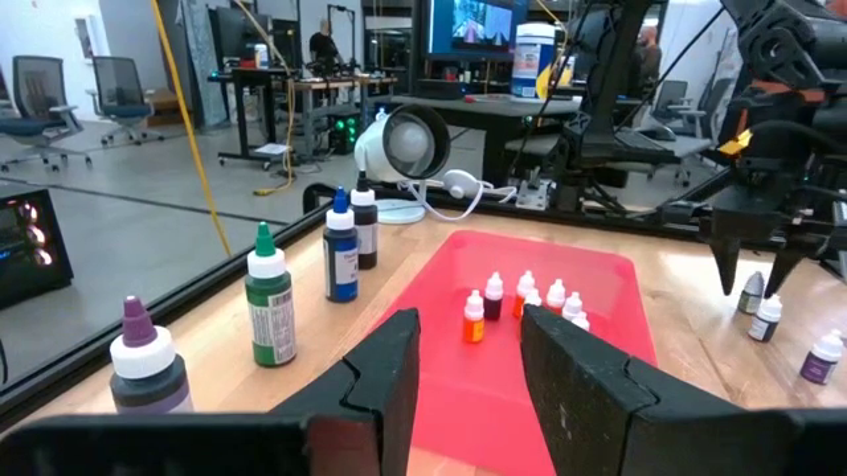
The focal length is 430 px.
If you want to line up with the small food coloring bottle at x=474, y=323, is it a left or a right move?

Right.

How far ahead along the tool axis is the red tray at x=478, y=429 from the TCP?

11.2 centimetres.

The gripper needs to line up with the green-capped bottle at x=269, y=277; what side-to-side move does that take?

12.9 centimetres left.

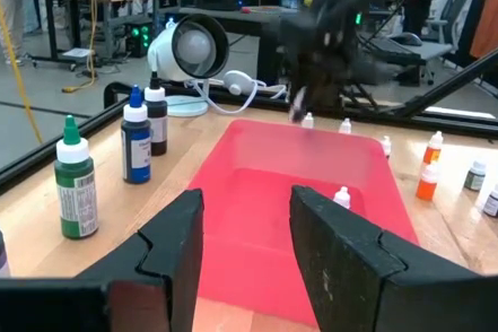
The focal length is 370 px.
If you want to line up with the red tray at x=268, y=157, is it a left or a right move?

Right.

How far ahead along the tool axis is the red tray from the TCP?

33.6 centimetres.

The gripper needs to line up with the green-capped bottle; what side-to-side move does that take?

12.9 centimetres left.

